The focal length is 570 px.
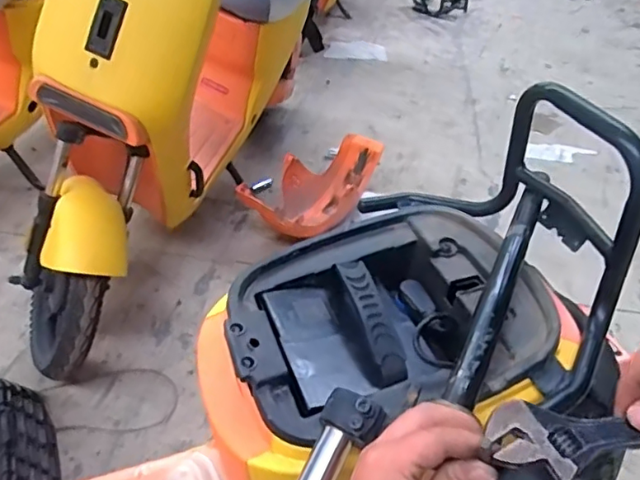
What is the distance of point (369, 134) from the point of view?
216.7cm

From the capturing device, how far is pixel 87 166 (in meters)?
1.254

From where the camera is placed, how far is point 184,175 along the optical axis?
4.078 feet

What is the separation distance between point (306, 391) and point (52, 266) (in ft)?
2.608

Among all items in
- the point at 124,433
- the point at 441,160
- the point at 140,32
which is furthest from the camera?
the point at 441,160

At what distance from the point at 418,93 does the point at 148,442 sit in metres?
1.855

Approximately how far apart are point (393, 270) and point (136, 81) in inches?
25.39

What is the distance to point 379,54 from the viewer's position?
9.129ft

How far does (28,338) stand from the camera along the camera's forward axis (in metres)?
1.329

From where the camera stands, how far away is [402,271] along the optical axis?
26.18 inches

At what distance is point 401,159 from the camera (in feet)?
6.692

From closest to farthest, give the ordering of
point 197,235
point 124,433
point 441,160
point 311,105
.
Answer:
point 124,433, point 197,235, point 441,160, point 311,105

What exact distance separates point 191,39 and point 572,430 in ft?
2.999

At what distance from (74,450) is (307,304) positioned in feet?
2.492

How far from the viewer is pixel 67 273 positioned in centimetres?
112.5

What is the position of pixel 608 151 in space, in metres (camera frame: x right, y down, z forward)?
(1.051, -0.323, 2.086)

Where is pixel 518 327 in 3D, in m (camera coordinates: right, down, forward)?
(0.191, 0.085, 0.552)

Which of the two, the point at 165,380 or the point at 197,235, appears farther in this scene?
the point at 197,235

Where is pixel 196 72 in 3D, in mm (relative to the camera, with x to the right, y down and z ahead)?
(-230, -312, 1068)

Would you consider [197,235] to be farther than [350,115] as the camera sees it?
No

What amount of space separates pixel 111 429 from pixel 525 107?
0.993m

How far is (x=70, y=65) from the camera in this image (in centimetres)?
103.5

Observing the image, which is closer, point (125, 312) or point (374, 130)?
point (125, 312)
